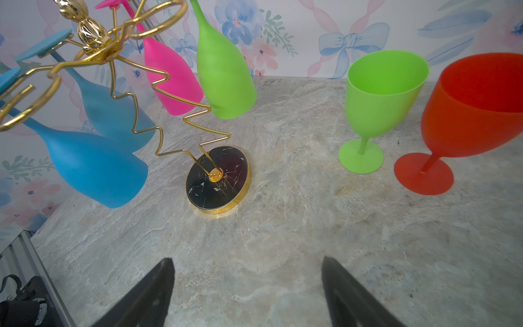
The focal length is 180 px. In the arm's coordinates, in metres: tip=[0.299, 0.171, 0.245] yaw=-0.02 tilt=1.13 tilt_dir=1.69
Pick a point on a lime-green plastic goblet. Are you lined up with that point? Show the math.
Lime-green plastic goblet: at (387, 76)
Going straight down, the gripper lands at: (290, 294)
Gap right in the image ≈ 0.183 m
Gap up in the image ≈ 0.225 m
Image right, in the arm's axes = (cos(yaw), sin(yaw)) = (cos(-0.02), sin(-0.02)) = (1.000, -0.020)
Image up, in the arm's axes = (-sin(yaw), cos(yaw)) = (0.020, 1.000)
Move = gap right · image right + gap up · image up = 0.183 · (1.000, -0.020) + 0.225 · (0.020, 1.000) = (0.188, 0.221) m
New position = tip + move = (0.299, 0.171) + (0.188, 0.221) = (0.487, 0.392) m
Length of the move = √(0.188² + 0.221²) = 0.290 m
Lined up (within 0.02 m)? 0.290 ≥ 0.02, so no
